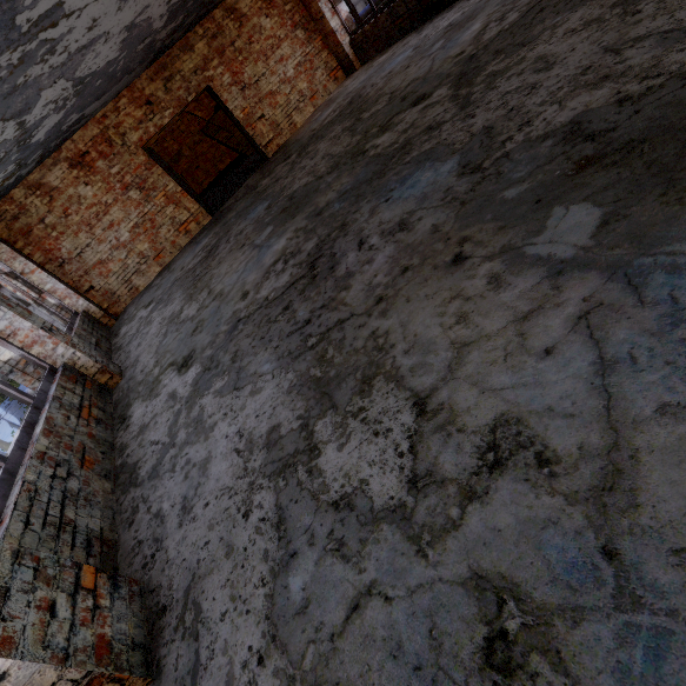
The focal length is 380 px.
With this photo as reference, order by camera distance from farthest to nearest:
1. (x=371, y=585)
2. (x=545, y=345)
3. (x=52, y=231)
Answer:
(x=52, y=231), (x=545, y=345), (x=371, y=585)

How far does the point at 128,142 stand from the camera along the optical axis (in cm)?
897

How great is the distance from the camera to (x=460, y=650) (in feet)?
3.71

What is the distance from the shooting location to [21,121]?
5.74 metres

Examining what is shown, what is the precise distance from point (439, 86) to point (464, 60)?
501mm

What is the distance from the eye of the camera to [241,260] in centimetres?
549

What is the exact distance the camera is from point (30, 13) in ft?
12.5

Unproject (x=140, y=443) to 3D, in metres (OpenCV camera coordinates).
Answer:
(-1.92, 0.95, 3.60)

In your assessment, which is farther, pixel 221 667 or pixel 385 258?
pixel 385 258

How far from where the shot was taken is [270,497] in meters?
2.05

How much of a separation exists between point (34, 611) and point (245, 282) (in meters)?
3.60

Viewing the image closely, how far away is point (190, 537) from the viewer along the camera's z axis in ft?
7.41

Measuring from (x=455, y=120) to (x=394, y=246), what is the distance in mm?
1852

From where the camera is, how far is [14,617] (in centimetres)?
158

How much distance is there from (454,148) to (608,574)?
3.33m

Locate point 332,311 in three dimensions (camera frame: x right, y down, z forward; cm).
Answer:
(-8, -25, 289)

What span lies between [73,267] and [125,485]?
26.1ft

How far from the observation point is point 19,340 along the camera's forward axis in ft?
15.7

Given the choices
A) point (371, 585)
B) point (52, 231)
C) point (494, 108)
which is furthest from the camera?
point (52, 231)

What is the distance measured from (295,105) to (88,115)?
207 inches

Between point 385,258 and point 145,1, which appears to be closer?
point 385,258

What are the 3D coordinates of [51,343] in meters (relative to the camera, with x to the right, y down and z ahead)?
(-3.81, -0.01, 4.95)

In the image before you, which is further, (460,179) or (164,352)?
(164,352)
